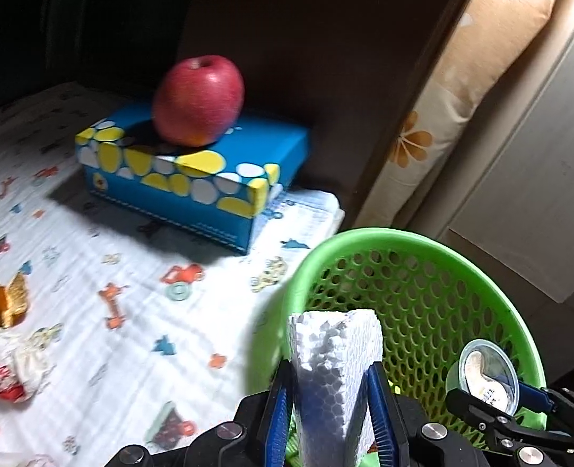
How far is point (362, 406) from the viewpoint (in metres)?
0.107

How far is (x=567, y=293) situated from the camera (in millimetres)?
544

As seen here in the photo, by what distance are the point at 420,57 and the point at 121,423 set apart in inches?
16.82

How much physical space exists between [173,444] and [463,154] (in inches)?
30.60

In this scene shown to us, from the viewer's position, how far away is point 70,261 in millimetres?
274

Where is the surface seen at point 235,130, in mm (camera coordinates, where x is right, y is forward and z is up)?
(-56, 335, 111)

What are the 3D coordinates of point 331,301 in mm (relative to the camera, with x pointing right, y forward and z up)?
(47, 342, -72)

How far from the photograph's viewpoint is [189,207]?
12.00 inches

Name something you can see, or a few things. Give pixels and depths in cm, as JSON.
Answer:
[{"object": "foam block", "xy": [336, 383], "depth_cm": 9.2}]

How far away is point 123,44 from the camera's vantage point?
1.799ft

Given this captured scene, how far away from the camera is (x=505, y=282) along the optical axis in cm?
61.7

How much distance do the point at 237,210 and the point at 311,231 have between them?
4.32 inches

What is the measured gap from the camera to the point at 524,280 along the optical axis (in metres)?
0.592

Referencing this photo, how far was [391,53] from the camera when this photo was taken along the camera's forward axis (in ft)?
0.994

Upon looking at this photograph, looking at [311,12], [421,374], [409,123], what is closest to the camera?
[311,12]

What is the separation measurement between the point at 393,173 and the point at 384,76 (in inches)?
15.77

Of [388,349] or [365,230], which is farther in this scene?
[388,349]

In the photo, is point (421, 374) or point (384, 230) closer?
point (384, 230)
